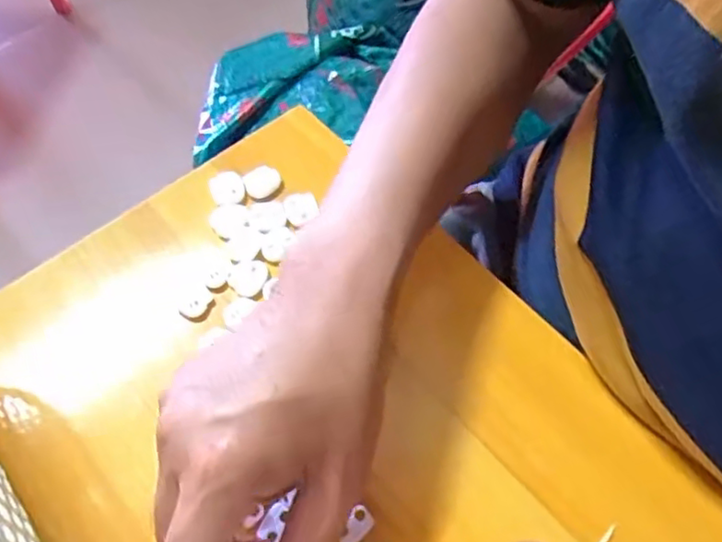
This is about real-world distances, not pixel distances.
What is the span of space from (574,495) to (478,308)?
104 mm

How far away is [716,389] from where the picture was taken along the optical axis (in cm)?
28.0

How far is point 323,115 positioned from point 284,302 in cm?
49.5

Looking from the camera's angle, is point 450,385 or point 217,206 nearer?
point 450,385

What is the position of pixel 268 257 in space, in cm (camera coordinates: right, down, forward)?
(-5.3, -0.8, 35.7)

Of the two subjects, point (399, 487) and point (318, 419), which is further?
point (399, 487)

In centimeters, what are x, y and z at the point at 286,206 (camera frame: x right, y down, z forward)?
(-4.4, -3.8, 37.3)

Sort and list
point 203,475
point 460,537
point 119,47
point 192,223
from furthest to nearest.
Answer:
point 119,47 > point 192,223 > point 460,537 > point 203,475

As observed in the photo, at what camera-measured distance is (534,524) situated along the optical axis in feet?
0.99

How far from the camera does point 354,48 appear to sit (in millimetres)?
801

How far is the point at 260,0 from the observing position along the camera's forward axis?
149.6 centimetres

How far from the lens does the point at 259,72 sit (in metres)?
0.75

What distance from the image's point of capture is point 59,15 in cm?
116.1

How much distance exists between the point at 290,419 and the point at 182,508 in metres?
0.05

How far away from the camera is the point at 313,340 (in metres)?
0.24

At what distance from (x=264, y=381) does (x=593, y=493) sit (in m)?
0.18

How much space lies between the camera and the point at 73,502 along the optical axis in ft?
0.97

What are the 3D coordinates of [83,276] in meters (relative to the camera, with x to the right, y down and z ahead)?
(-0.155, 0.003, 0.347)

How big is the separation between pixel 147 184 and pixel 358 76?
2.269 feet

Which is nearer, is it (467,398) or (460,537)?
(460,537)

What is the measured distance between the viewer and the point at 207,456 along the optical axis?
21.8 centimetres

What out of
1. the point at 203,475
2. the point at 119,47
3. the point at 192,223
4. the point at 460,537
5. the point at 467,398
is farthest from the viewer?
the point at 119,47

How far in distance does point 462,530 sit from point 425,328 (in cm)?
10.0
